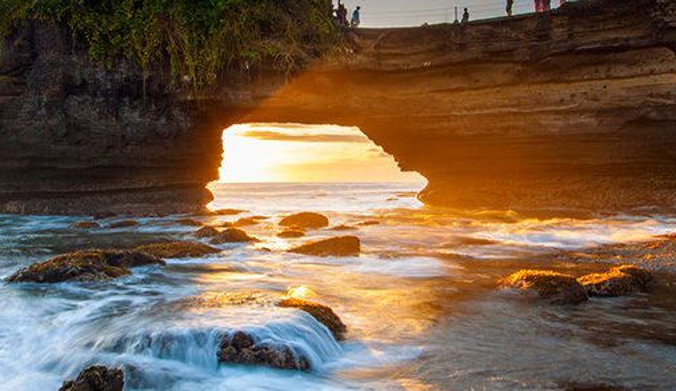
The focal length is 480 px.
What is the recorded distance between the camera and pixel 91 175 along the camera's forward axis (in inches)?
681

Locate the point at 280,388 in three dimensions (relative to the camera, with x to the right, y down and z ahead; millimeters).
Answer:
(-473, 1611, 4241)

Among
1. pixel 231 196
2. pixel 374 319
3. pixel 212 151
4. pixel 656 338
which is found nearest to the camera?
pixel 656 338

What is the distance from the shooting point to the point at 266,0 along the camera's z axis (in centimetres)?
1510

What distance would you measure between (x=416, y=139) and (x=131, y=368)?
14.1 m

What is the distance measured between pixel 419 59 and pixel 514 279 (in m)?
10.6

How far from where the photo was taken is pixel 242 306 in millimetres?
5847

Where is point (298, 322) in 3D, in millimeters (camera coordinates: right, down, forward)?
(-402, 1287, 5119)

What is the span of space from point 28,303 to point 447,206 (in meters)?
15.8

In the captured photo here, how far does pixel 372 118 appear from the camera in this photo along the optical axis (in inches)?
668

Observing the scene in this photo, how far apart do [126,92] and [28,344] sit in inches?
507

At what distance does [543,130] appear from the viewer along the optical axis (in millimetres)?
14866

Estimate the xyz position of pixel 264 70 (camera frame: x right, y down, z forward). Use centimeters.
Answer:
(-252, -437, 1641)

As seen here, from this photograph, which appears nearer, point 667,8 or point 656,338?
point 656,338

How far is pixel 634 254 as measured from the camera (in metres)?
8.84

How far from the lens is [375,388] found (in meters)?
4.11

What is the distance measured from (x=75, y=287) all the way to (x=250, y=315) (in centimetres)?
333

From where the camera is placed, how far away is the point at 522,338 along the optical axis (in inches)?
192

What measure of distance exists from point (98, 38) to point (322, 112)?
7644 millimetres

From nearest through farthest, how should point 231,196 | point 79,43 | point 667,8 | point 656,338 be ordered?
point 656,338, point 667,8, point 79,43, point 231,196

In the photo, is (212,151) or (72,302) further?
(212,151)

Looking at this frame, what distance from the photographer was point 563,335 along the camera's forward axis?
16.0ft

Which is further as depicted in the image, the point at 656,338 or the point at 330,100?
the point at 330,100
